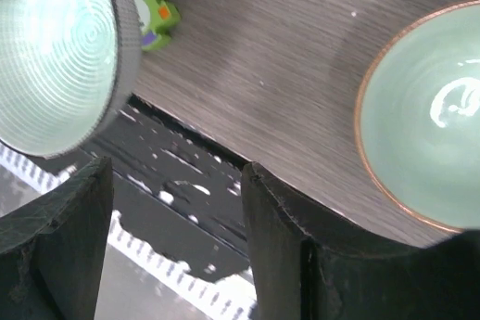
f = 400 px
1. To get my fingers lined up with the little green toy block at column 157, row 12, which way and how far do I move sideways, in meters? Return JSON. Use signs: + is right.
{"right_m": -0.017}
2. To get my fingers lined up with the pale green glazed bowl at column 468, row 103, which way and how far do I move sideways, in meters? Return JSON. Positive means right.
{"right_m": 0.171}
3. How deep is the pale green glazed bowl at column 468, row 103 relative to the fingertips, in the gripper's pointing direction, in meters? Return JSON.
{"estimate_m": 0.076}
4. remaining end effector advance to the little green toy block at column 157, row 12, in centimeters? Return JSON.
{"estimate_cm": 17.7}
